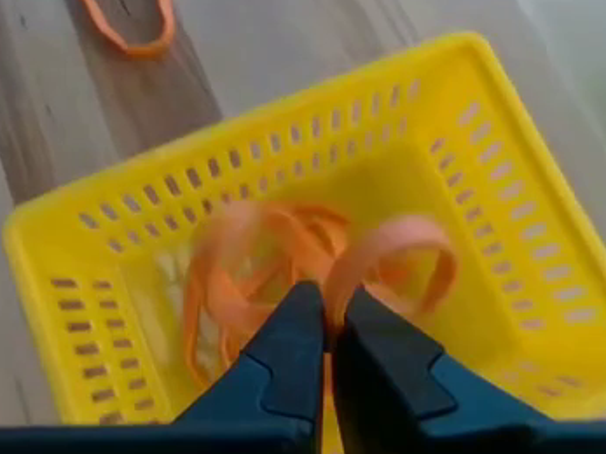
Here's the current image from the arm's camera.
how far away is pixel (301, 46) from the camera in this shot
23.0 cm.
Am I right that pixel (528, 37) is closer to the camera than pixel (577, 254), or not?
No.
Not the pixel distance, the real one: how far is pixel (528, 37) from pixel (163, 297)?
18.1 cm.
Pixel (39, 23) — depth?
22.7 cm.
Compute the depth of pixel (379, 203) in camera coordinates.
21.5 cm.
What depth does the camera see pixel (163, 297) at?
20.4 cm.
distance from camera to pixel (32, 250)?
15.6 cm.
